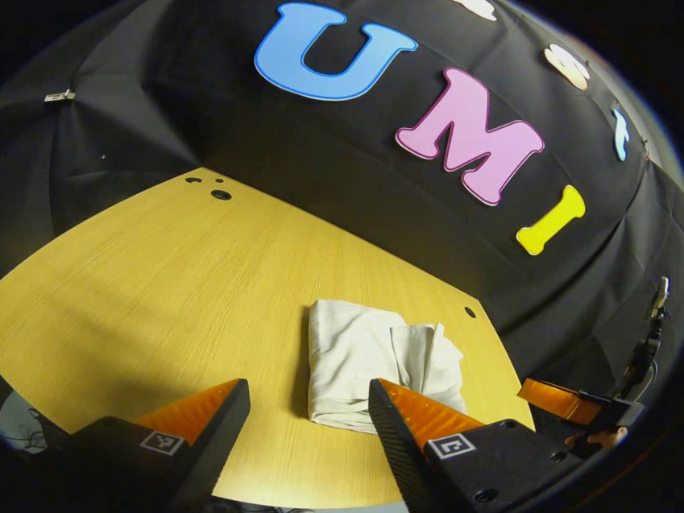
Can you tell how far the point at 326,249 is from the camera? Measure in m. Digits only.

0.633

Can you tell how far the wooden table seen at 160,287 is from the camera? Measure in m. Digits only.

0.288

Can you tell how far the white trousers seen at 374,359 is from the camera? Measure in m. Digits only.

0.322

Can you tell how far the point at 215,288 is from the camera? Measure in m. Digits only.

0.345

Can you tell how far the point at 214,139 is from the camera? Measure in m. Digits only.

0.573

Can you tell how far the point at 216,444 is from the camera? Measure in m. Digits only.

0.069

